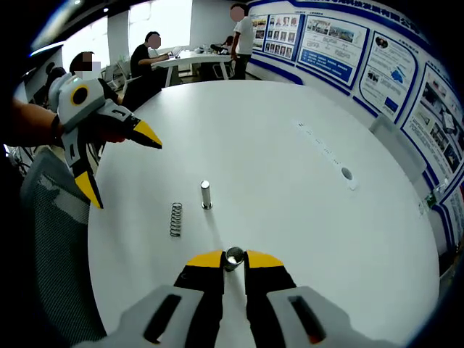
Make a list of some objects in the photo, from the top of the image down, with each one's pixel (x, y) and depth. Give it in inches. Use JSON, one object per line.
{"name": "white desk", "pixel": [186, 57], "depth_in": 55.8}
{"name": "white desk", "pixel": [280, 170], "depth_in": 11.9}
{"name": "white power strip", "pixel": [342, 170], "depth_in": 12.9}
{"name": "metal coil spring", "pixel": [175, 229], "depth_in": 8.1}

